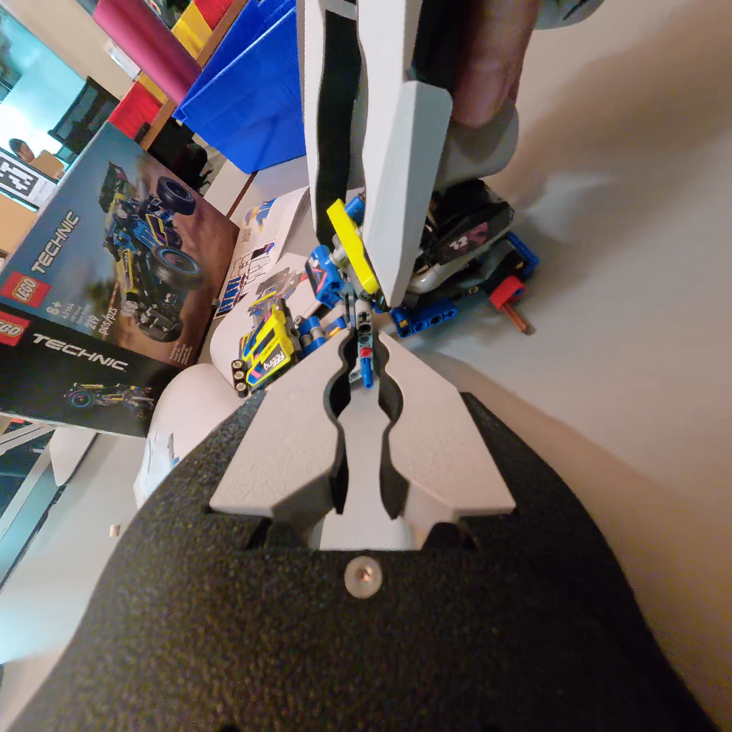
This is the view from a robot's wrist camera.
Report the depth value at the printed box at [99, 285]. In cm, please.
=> 25.5 cm
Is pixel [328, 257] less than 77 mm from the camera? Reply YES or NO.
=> NO
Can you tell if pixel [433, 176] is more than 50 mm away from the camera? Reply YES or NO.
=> YES
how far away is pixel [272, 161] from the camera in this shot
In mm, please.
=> 408 mm
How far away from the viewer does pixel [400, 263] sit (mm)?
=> 108 mm
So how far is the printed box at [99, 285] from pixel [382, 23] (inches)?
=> 11.2 in
